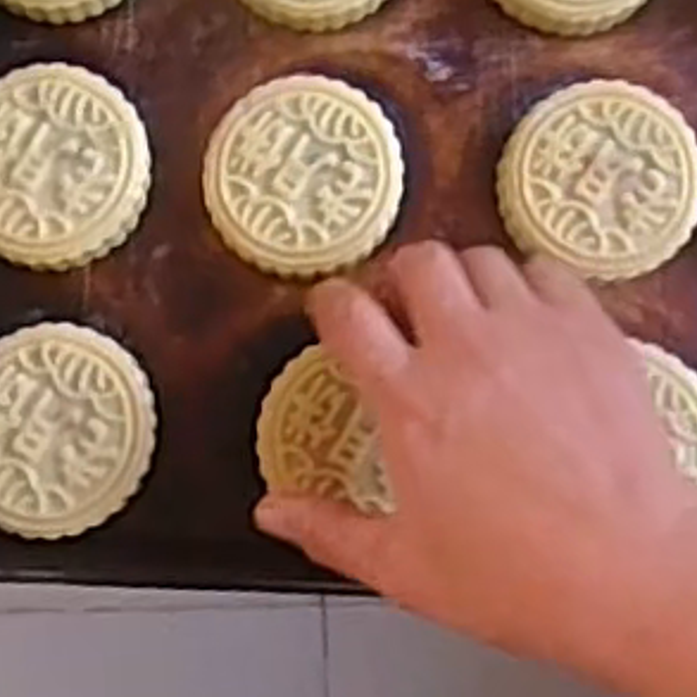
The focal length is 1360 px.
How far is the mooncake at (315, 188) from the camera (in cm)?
49.4
